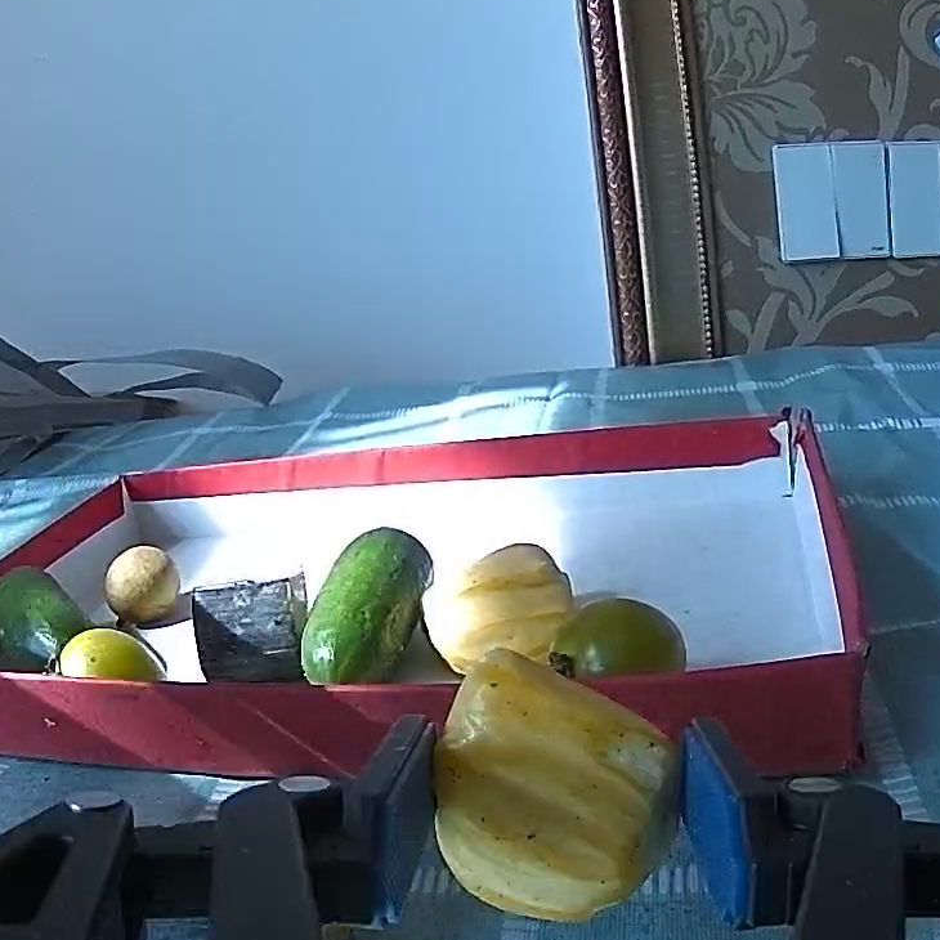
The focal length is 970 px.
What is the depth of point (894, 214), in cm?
67.6
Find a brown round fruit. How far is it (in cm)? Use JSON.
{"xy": [141, 583], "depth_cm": 33.9}
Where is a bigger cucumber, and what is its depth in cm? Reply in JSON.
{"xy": [367, 604], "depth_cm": 28.6}
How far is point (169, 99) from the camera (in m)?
0.735
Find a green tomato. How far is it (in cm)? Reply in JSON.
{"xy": [618, 639], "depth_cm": 24.7}
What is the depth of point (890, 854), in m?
0.079
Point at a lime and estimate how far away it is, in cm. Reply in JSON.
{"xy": [110, 653], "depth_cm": 26.2}
